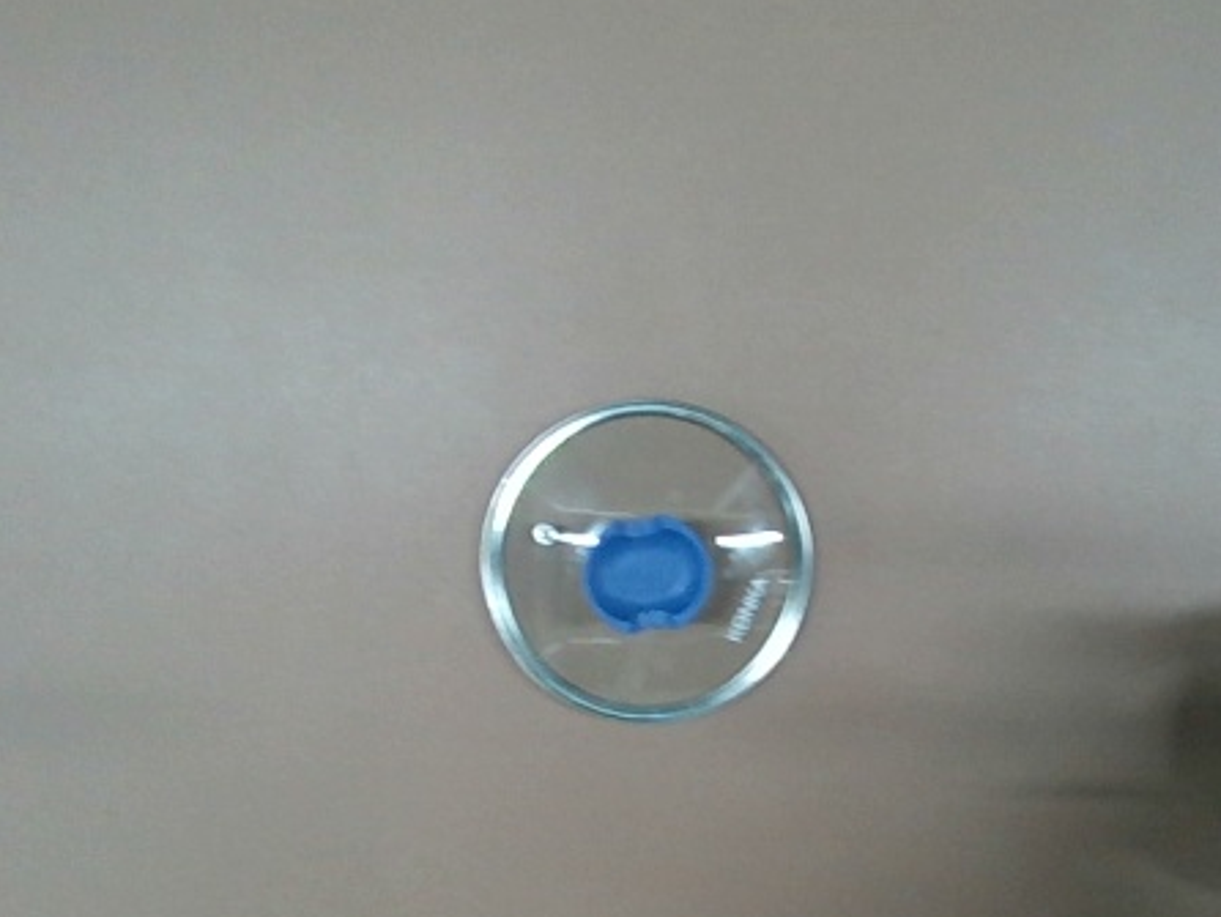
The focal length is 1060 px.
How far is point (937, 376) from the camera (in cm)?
55.7
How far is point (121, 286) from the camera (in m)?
0.551
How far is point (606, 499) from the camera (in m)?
0.567
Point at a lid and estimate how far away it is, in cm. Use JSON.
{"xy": [644, 559], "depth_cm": 50.8}
